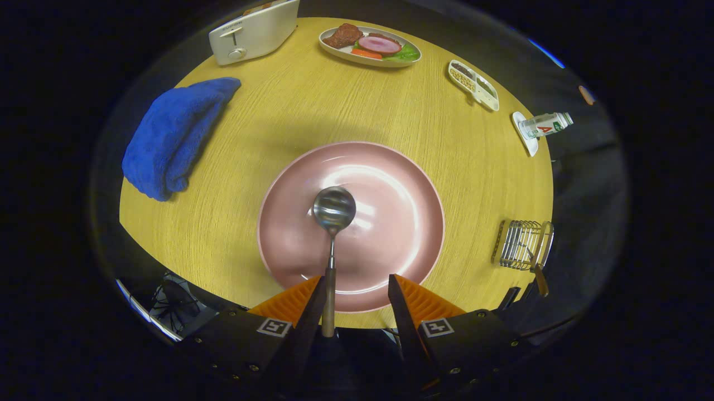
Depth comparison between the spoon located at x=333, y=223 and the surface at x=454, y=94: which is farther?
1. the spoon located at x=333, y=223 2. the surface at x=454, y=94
2
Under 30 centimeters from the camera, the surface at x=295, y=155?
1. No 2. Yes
2
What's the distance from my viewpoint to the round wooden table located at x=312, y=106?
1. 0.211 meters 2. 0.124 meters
1
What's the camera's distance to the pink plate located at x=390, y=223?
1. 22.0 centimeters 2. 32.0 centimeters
1
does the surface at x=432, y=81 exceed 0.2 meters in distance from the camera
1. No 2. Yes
2
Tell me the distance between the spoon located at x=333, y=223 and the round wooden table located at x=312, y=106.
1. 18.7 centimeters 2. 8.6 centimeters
1
